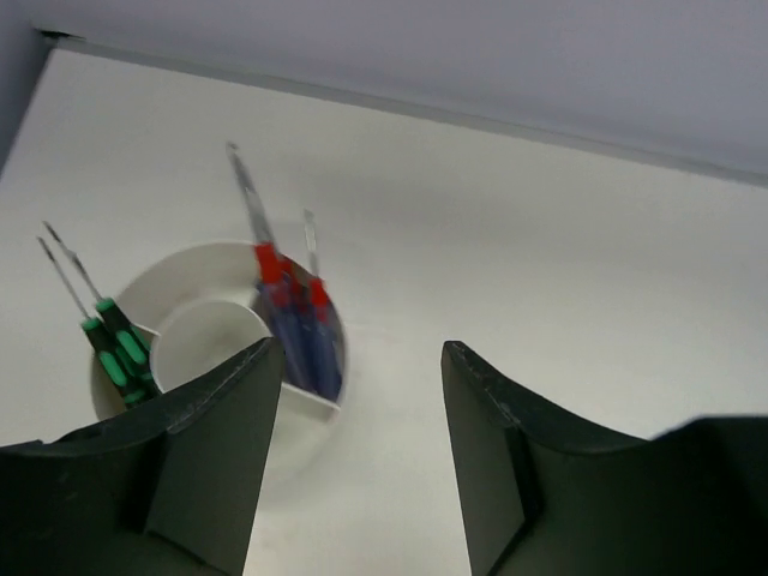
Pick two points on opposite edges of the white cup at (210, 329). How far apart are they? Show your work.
Real span ≈ 5.7 cm
Edges: (150, 365), (247, 308)
Apparent span = √((247 - 150)² + (365 - 308)²) = 113 px
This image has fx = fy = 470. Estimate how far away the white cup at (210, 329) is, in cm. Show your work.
Distance = focal length × real span / apparent span = 470 × 5.7 / 113 = 23.7 cm
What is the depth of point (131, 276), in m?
0.368
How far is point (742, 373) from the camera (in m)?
0.396
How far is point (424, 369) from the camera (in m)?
0.371
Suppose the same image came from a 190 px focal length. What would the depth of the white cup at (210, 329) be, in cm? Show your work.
Distance = focal length × real span / apparent span = 190 × 5.7 / 113 = 9.6 cm
